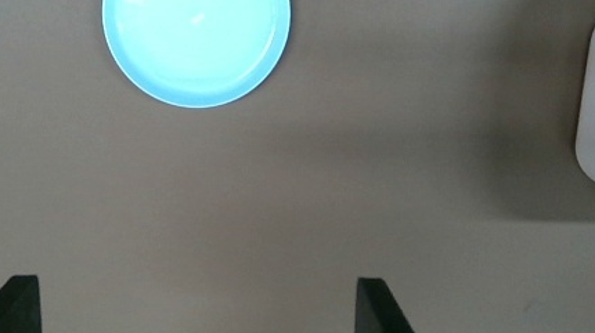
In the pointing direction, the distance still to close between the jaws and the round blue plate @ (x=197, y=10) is 387 mm.
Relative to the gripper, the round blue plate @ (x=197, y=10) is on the left.
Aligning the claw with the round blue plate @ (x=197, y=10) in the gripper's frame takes 25 mm to the left and 124 mm up.
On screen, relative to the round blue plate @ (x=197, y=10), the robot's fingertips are lower.
